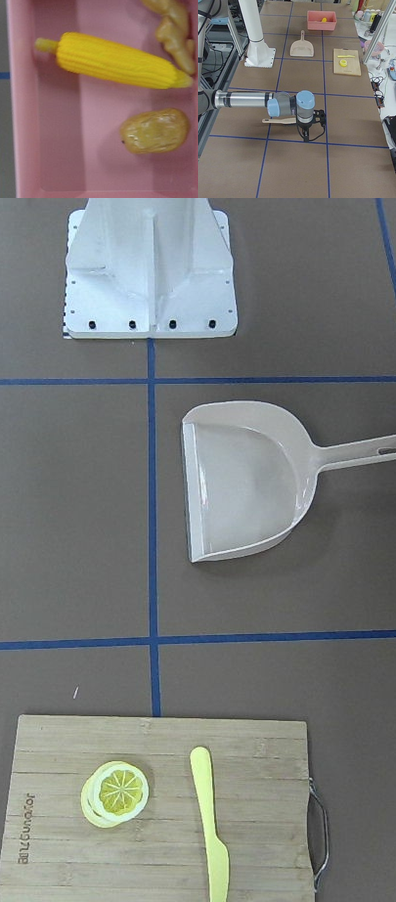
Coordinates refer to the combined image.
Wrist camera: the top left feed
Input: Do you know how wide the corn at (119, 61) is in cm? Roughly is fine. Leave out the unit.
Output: 5
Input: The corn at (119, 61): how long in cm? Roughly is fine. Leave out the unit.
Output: 21
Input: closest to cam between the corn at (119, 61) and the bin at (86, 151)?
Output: corn
